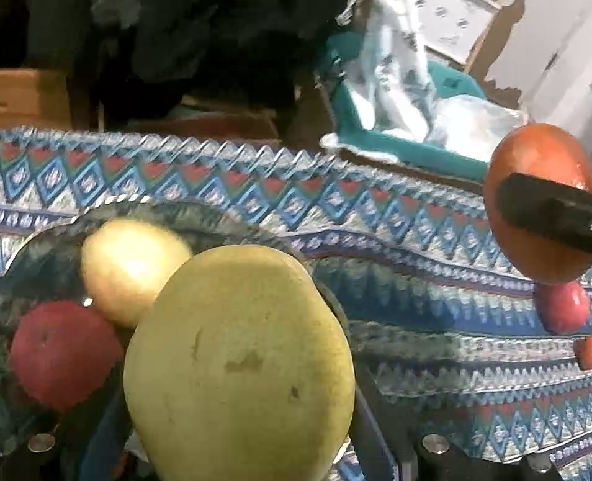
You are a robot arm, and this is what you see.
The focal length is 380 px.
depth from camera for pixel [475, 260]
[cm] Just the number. 38.8
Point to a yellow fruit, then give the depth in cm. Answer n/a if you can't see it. [130, 269], 20.7 centimetres
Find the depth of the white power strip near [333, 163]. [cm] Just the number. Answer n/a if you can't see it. n/a
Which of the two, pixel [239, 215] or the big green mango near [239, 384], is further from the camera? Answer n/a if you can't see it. pixel [239, 215]
